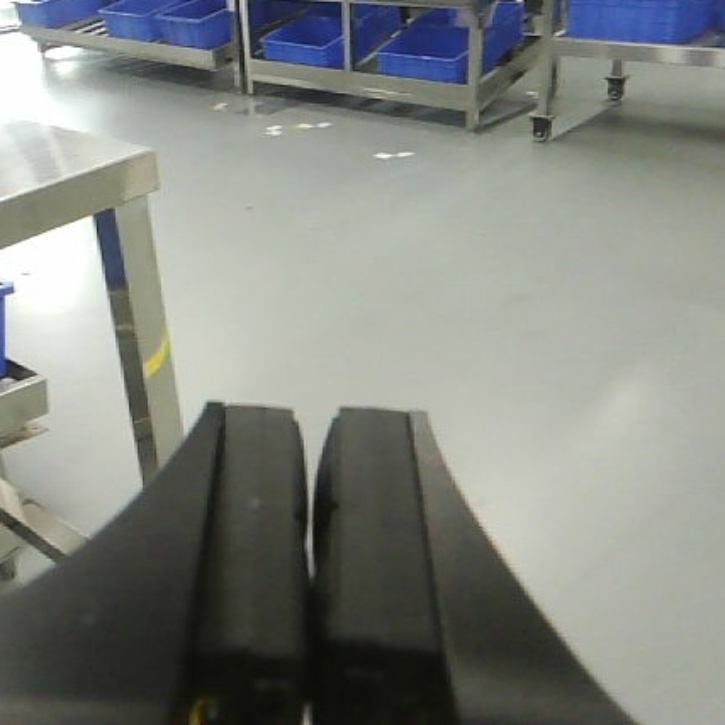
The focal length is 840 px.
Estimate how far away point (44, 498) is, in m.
1.497
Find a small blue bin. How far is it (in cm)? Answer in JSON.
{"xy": [632, 7], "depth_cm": 283.8}
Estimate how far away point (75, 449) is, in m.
1.615
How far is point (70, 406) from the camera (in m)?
1.746
